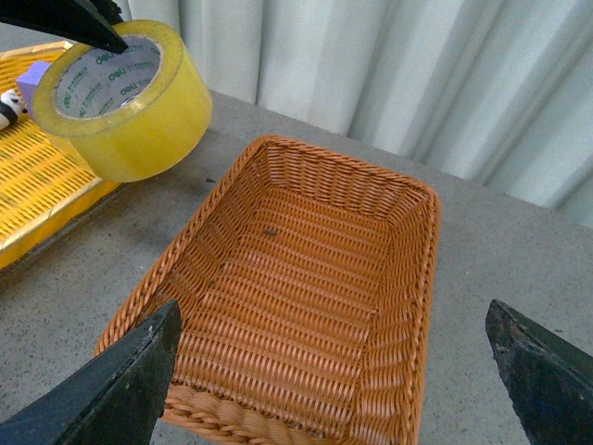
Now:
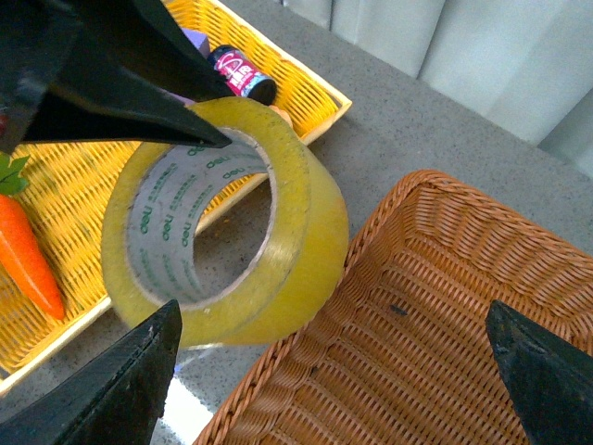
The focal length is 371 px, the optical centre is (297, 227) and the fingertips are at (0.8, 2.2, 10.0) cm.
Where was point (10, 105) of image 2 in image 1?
out of view
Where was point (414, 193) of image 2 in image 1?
[263, 150]
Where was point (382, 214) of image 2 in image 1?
[241, 161]
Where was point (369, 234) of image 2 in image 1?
[234, 172]
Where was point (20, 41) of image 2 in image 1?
out of view
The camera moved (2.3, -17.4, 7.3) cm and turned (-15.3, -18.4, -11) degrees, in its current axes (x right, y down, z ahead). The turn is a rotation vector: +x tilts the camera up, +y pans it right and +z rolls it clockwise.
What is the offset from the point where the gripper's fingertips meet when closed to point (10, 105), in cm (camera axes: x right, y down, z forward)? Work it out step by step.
Same point in image 1: out of view, so can't triangulate
Estimated depth ≈ 9.9 cm
Right of the camera = (x − centre x) × depth ÷ focal length = (10 − 297) × 9.9 ÷ 371 = -7.7 cm
Down from the camera = (y − centre y) × depth ÷ focal length = (105 − 227) × 9.9 ÷ 371 = -3.3 cm
From the fingertips = (right, down, depth) − fingertips = (-7.7, -3.3, 9.9) − (0.8, 2.2, 10.0) = (-8.5, -5.5, -0.1) cm
Between the fingers? no
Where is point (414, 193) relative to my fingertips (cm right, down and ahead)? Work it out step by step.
Same point in image 1: (263, 150)
Lens distortion: small
Corrected for the turn = (263, 150) rotated by (15.3, 18.4, 11) degrees = (415, 40)
Disparity in y = 40 − 193 = -153 px
Pixels from centre = 40 − 227 = -187 px
Depth = (focal length × move down − pixels from centre × move ahead) ÷ disparity = (371 × (-17.4) − (-187) × 7.3) ÷ (-153) = (-6455.4 − (-1365.1)) ÷ (-153) = -5090.3 ÷ (-153) = 33.3 cm
Right of the camera = (x − centre x) × depth ÷ focal length = (414 − 297) × 33.3 ÷ 371 = 10.5 cm
Down from the camera = (y − centre y) × depth ÷ focal length = (193 − 227) × 33.3 ÷ 371 = -3.1 cm
From the fingertips = (right, down, depth) − fingertips = (10.5, -3.1, 33.3) − (0.8, 2.2, 10.0) = (9.7, -5.3, 23.3) cm
Between the fingers? no
